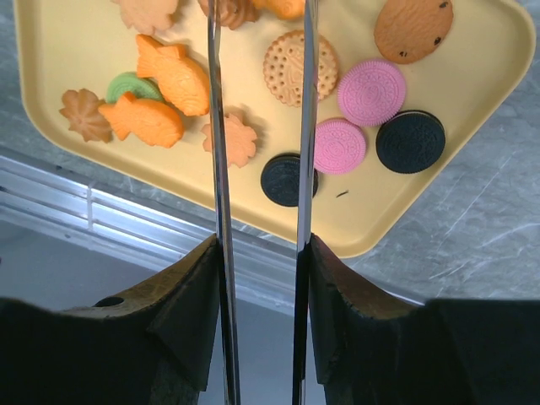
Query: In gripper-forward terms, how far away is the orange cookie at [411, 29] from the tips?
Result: 12.0 cm.
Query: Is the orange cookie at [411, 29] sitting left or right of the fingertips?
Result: Right!
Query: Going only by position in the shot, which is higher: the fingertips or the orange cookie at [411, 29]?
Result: The orange cookie at [411, 29].
